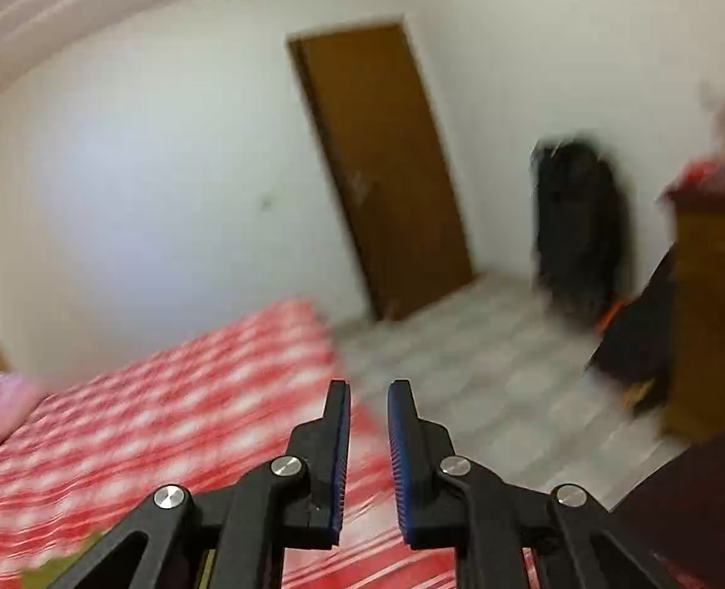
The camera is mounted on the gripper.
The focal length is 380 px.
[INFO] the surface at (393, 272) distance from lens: 2.59 meters
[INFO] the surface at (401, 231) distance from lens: 2.56 meters
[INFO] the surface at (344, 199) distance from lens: 2.46 meters
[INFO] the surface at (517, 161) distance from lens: 2.01 meters
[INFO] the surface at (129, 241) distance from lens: 2.10 meters
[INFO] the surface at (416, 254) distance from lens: 2.63 meters
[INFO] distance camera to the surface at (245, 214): 2.33 meters
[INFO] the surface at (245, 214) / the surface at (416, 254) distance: 1.19 meters
